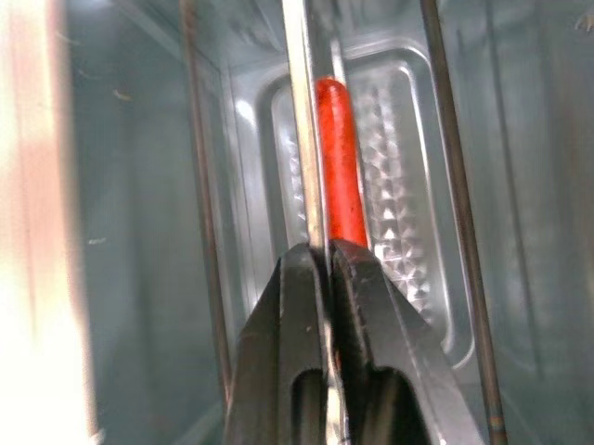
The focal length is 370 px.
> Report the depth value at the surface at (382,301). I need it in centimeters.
~6.6 cm
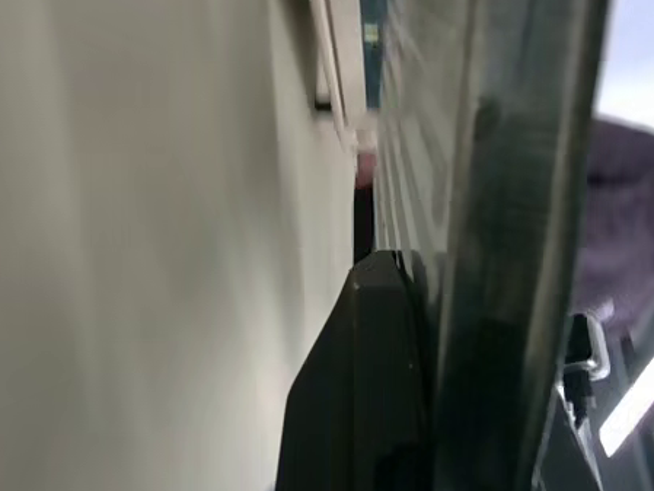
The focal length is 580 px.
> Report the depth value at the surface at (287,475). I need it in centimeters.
~6.1 cm
